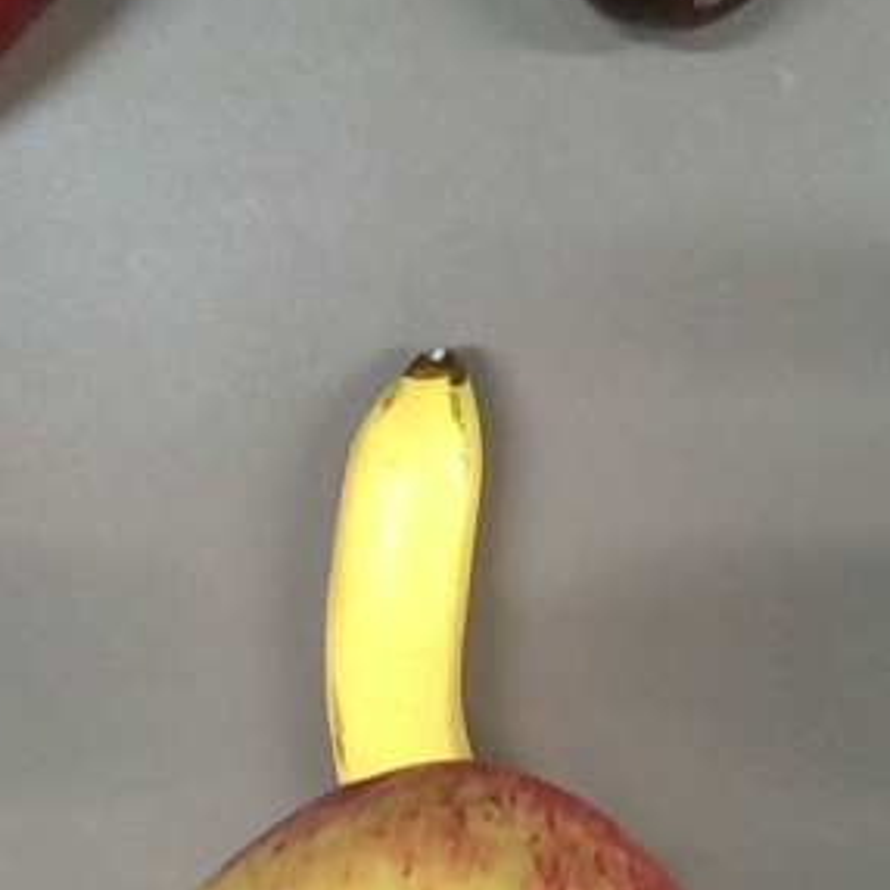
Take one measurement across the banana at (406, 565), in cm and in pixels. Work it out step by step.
Physical span ≈ 3.6 cm
Edge pixels: (330, 563), (470, 568)
Span in the image = √((470 − 330)² + (568 − 563)²) = 140 px
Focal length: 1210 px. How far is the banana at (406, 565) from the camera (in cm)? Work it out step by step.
Depth = focal length × physical span / span in the image = 1210 × 3.6 / 140 = 31.1 cm
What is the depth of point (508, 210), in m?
0.317
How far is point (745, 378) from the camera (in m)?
0.328
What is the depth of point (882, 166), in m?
0.311
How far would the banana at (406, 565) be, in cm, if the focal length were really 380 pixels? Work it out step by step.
Depth = focal length × physical span / span in the image = 380 × 3.6 / 140 = 9.8 cm
